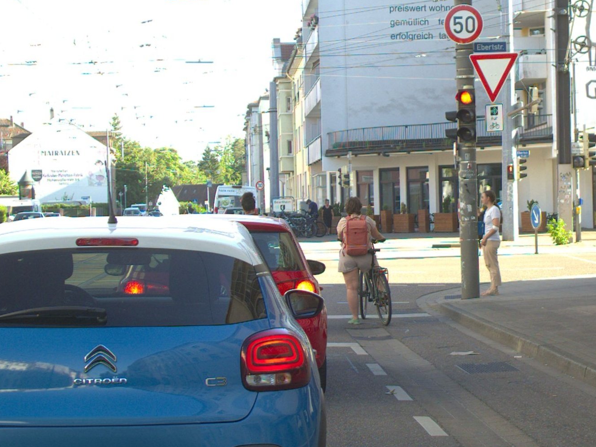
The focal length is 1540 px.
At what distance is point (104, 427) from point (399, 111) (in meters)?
68.9

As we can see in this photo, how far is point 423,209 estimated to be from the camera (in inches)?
2840

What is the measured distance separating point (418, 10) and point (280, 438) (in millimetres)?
69441

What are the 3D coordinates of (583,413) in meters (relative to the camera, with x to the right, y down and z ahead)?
(2.08, 1.37, 11.17)

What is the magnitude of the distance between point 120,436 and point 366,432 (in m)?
5.25

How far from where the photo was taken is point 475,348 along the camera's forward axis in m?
16.6

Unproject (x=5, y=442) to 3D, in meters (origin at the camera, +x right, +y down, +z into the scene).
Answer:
(-1.04, 0.78, 5.52)

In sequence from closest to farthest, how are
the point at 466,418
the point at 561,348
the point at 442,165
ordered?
the point at 466,418 → the point at 561,348 → the point at 442,165

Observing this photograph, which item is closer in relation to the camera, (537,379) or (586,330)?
(537,379)

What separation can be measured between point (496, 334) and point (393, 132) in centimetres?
5621

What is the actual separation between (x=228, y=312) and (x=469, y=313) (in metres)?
14.8

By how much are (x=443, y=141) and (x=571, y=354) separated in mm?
52647

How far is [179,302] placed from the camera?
5639 mm

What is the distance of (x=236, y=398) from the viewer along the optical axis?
5.64m

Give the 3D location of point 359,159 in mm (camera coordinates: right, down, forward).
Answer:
(2950, -3054, 74110)

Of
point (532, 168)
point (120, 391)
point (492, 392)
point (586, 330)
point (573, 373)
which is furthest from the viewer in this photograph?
point (532, 168)

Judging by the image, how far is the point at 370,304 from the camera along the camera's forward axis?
20329 millimetres

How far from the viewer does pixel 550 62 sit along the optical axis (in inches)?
2568

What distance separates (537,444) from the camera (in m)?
9.98

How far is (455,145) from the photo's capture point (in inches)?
2595

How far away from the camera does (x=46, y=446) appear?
18.2 ft

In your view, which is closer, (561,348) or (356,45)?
(561,348)

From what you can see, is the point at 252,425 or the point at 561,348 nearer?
the point at 252,425
